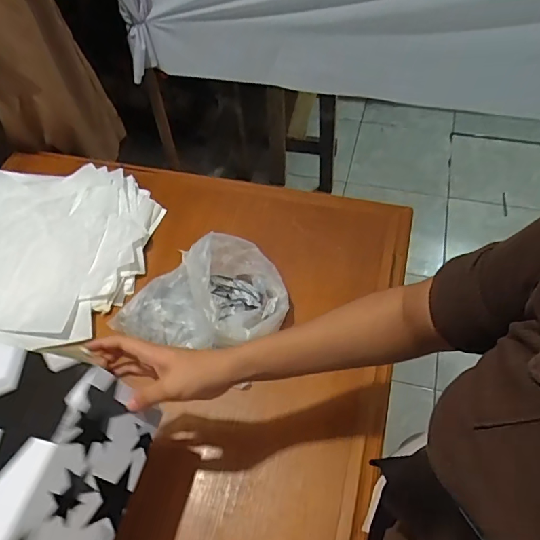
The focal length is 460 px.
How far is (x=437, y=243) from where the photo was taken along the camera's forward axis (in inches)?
63.68

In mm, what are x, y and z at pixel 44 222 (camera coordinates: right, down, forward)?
(-381, -80, 778)

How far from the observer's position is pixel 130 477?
17.64 inches

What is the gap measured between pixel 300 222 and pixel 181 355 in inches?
15.06

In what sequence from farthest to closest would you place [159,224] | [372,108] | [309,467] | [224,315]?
1. [372,108]
2. [159,224]
3. [224,315]
4. [309,467]

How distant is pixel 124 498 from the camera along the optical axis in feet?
1.436

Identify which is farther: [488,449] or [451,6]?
[451,6]

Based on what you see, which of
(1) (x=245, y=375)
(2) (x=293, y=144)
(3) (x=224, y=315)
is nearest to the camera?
(1) (x=245, y=375)

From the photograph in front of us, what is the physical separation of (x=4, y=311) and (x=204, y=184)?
0.383m

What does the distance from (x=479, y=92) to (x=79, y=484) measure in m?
1.060

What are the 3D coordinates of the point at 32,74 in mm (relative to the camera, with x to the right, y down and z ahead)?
(-417, -343, 807)

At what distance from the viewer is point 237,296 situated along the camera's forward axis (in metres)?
0.673

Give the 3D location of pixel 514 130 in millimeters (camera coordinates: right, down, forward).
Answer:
(901, -514, 1696)

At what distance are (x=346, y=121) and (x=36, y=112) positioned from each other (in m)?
1.323

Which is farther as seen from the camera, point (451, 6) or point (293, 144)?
point (293, 144)

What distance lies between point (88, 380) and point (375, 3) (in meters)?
0.829

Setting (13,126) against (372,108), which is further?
(372,108)

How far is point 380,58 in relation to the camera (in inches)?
35.44

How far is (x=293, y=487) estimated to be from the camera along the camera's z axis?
0.545 meters

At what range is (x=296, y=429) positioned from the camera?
0.594 m

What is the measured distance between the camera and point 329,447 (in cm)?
56.6

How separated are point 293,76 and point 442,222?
2.966ft

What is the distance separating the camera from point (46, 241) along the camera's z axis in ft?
2.496
